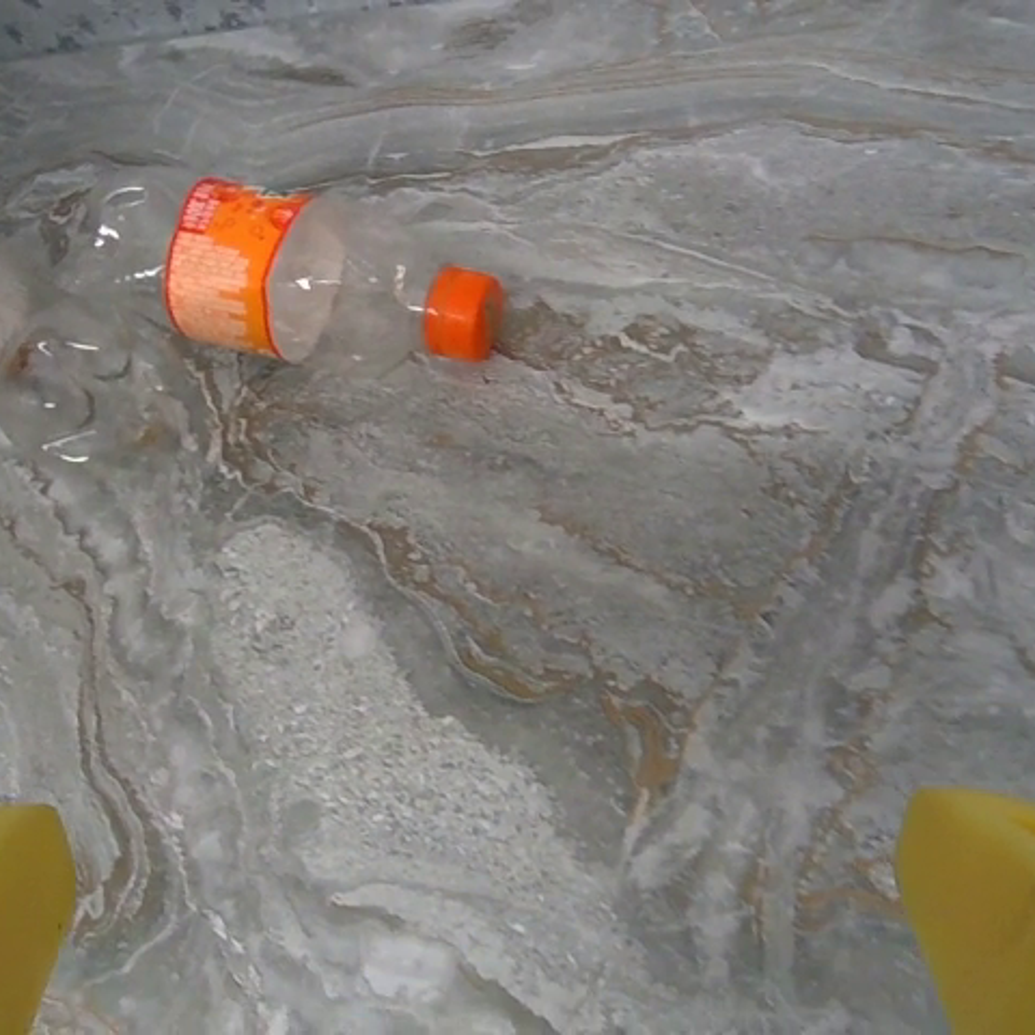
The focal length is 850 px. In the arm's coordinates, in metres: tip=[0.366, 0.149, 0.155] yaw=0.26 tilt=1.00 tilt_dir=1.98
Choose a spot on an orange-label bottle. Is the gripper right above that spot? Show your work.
Orange-label bottle: pixel (229, 231)
Spot straight below the gripper: (617, 934)
Gap right in the image ≈ -0.102 m
Gap up in the image ≈ 0.213 m
Image right, in the arm's axes = (cos(yaw), sin(yaw)) = (cos(0.26), sin(0.26)) = (0.966, 0.257)
Image up, in the arm's axes = (-sin(yaw), cos(yaw)) = (-0.257, 0.966)
Move = gap right * image right + gap up * image up = -0.102 * (0.966, 0.257) + 0.213 * (-0.257, 0.966) = (-0.153, 0.180) m
New position = tip + move = (0.366, 0.149) + (-0.153, 0.180) = (0.213, 0.329) m
Distance to move = sqrt((-0.153)^2 + 0.180^2) = 0.236 m
Lined up (within 0.02 m)? 0.236 >= 0.02, so no
